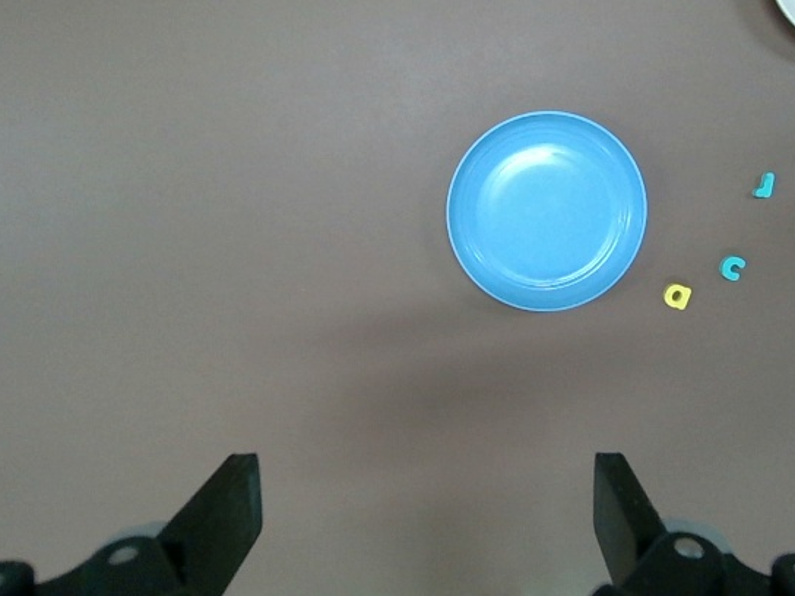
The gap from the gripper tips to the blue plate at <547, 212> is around forty-three centimetres.
